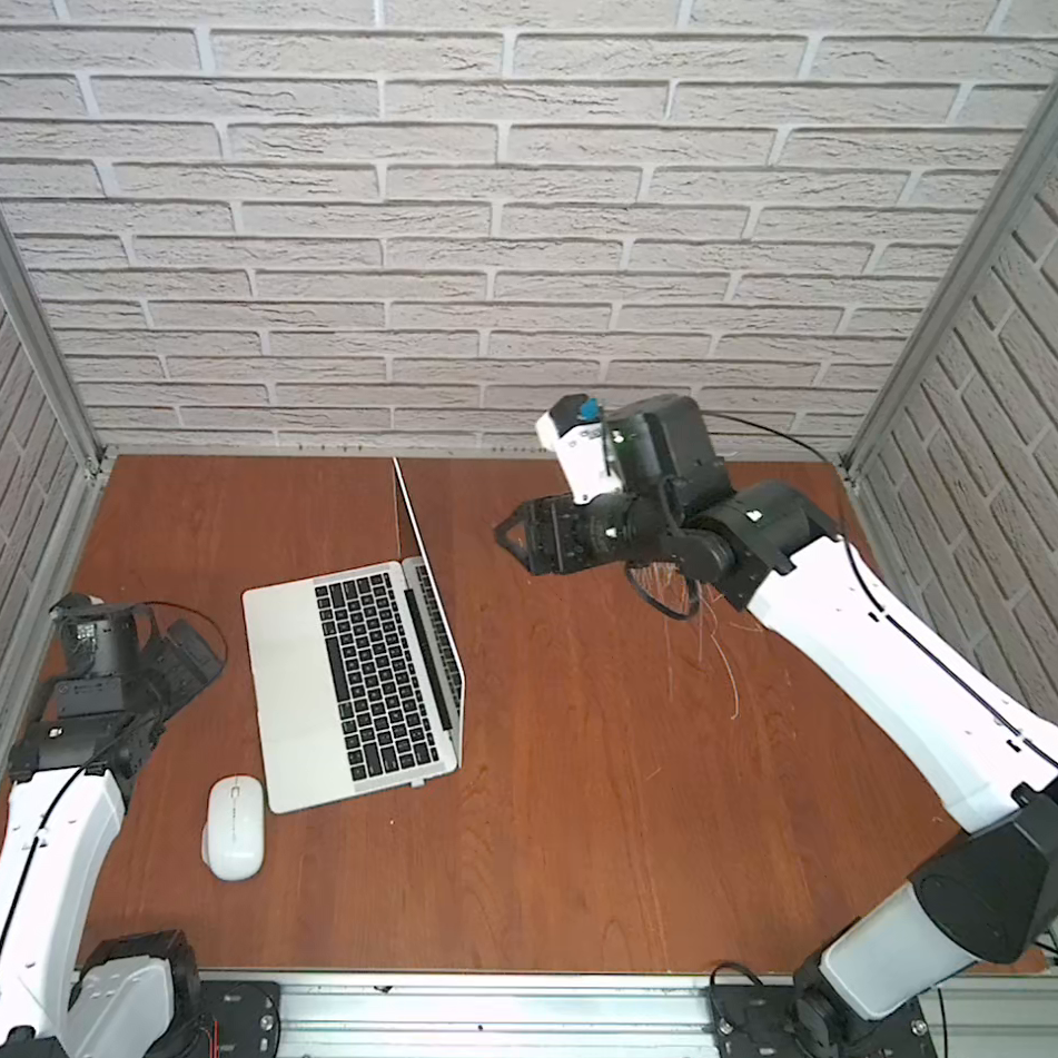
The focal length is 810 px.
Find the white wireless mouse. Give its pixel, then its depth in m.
(234, 836), 0.842 m
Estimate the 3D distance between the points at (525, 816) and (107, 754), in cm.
49.2
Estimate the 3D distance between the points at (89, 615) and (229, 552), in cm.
50.1
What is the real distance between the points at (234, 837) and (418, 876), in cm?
19.8
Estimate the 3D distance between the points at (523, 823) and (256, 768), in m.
0.305
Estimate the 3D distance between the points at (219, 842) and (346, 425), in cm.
63.1
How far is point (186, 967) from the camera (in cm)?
67.8
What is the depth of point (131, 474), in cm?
122.0
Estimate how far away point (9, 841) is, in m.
0.505
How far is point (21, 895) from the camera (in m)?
0.471
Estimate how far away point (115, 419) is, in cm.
123.2
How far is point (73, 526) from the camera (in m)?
1.196
